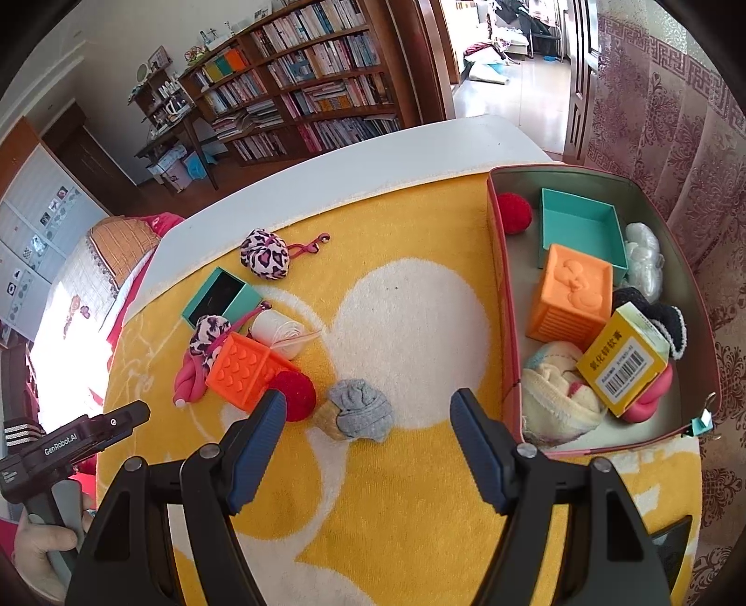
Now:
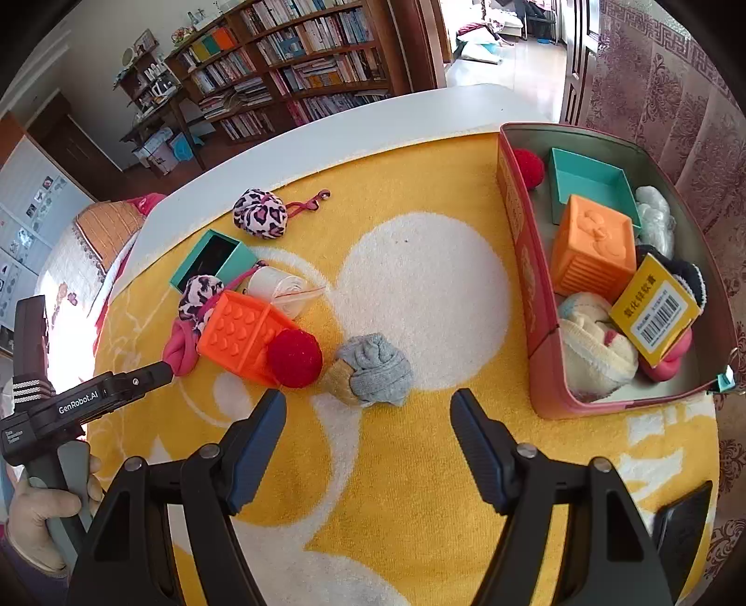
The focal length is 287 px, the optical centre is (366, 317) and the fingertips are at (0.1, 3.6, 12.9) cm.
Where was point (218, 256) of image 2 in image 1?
[227, 292]
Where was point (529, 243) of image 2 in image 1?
[505, 296]
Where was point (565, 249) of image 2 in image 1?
[539, 302]
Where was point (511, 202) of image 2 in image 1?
[496, 250]
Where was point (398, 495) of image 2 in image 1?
[377, 518]
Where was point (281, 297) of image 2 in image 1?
[280, 342]
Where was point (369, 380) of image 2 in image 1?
[353, 420]
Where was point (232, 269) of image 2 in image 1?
[238, 309]
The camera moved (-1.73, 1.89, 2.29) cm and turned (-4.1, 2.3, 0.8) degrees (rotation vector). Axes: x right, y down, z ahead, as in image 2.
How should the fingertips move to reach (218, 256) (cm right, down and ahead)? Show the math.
In image 1: (227, 292)
Lens distortion: too large to triangulate
Depth ≈ 27.4 cm
Right of the camera ≈ -15.9 cm
Down from the camera ≈ -6.6 cm
From the fingertips = (right, down, depth) - fingertips = (-15.9, -6.6, 27.4) - (0.1, 3.6, 12.9) = (-16.0, -10.2, 14.5) cm
Between the fingers? no
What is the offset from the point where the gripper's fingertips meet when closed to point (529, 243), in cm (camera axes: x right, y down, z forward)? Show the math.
In image 1: (505, 296)
Lens distortion: too large to triangulate
Depth ≈ 15.7 cm
Right of the camera ≈ 10.4 cm
Down from the camera ≈ -4.7 cm
From the fingertips = (right, down, depth) - fingertips = (10.4, -4.7, 15.7) - (0.1, 3.6, 12.9) = (10.3, -8.3, 2.8) cm
Between the fingers? no
